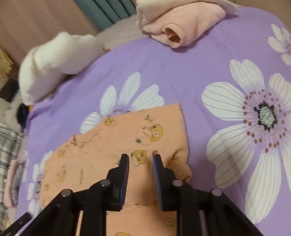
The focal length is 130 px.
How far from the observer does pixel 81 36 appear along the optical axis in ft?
1.008

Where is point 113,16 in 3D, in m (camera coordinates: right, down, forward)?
(-0.252, -0.848, 0.801)

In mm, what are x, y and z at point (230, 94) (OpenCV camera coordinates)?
(140, -41, 179)

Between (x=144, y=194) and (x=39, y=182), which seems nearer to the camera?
(x=144, y=194)

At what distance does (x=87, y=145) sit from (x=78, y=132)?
0.083 meters

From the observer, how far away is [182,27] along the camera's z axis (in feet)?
0.699

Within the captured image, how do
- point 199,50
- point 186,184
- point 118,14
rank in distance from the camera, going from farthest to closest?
point 118,14 > point 199,50 > point 186,184

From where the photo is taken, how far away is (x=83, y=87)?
0.370 metres

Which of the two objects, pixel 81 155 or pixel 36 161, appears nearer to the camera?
pixel 81 155

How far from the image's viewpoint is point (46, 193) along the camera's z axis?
0.220 meters

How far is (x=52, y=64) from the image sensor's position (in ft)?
0.932

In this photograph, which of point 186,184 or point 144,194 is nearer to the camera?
point 186,184

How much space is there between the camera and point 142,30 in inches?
17.77

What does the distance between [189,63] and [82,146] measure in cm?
29.7

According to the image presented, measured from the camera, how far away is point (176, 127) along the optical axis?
0.190 metres

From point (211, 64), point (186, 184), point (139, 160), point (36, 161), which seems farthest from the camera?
point (36, 161)

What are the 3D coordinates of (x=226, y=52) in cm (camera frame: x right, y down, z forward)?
(17.5, -14.4, 21.2)

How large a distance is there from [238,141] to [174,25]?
24.7 cm

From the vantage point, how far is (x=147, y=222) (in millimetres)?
123

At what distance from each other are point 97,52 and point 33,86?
0.264 meters

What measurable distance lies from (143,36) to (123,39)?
0.112 m

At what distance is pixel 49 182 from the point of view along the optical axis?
0.792 ft

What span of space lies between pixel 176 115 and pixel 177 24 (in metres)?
0.194
